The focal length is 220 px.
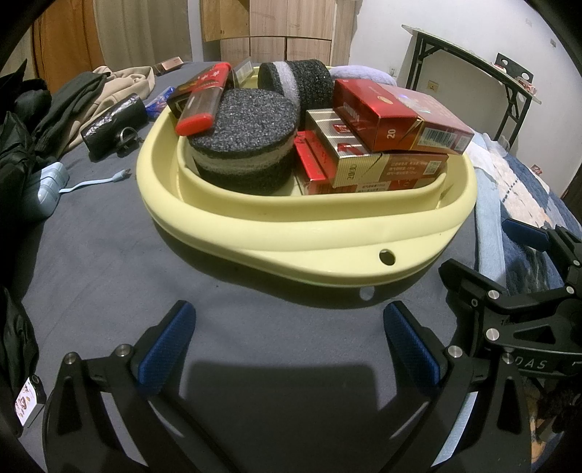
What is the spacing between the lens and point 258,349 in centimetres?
9.4

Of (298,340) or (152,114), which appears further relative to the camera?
(152,114)

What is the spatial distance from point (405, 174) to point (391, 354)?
100mm

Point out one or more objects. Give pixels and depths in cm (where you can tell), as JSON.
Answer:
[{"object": "red cigarette pack", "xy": [397, 116], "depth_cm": 8.4}, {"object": "red lighter", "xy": [204, 98], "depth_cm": 9.7}, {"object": "dark pouch", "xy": [116, 124], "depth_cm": 15.4}, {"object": "folding table", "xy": [473, 62]}, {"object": "round dark sponge", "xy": [244, 146], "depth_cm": 9.3}, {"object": "gold-and-red pack", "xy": [364, 153], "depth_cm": 9.9}]

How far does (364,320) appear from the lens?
0.104m

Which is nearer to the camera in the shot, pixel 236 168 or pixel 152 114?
pixel 236 168

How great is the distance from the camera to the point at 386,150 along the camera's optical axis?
0.100 metres

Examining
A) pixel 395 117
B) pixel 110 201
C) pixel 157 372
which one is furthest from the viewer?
pixel 110 201

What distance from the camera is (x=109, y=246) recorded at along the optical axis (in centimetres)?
11.3

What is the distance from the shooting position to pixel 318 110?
123 millimetres

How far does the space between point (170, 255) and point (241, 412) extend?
0.090m

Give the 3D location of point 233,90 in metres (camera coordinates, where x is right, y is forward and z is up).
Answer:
(-0.034, 0.112, 0.091)

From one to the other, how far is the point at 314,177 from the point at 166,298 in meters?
0.099

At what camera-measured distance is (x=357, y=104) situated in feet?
0.317

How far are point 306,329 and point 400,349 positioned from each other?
1.81 inches

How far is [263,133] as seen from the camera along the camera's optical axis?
0.096m

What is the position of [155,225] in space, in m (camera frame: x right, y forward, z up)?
(-0.085, 0.125, 0.009)

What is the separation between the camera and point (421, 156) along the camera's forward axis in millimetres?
107
